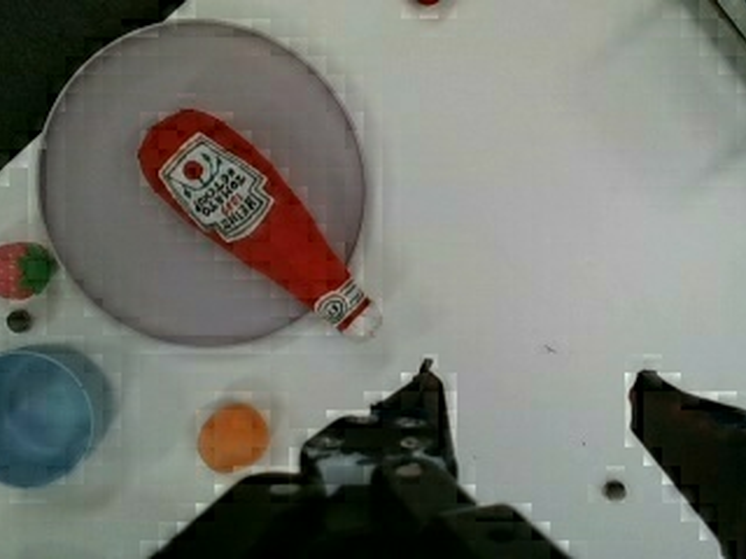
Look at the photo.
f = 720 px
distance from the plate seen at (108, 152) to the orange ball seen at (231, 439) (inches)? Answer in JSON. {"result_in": 9.0}
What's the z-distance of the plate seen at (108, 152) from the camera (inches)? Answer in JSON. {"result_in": 20.9}
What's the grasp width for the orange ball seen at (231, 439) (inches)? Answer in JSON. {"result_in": 2.0}
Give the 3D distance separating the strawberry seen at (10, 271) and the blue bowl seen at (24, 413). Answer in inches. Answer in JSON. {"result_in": 4.2}
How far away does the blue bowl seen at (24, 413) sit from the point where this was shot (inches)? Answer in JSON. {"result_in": 21.0}
